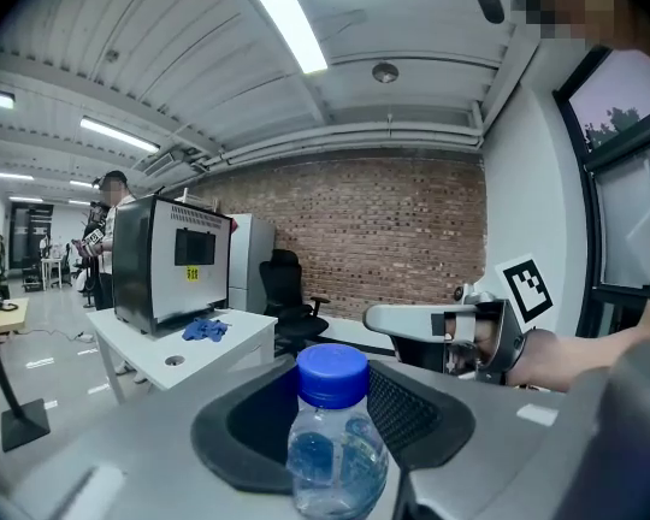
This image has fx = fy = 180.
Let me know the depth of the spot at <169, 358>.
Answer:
approximately 0.39 meters
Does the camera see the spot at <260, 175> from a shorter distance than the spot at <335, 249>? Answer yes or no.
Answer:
no
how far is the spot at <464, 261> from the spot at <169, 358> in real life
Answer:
approximately 2.46 meters
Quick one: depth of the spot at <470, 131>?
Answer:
approximately 1.35 meters
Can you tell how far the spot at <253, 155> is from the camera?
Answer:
approximately 2.37 meters
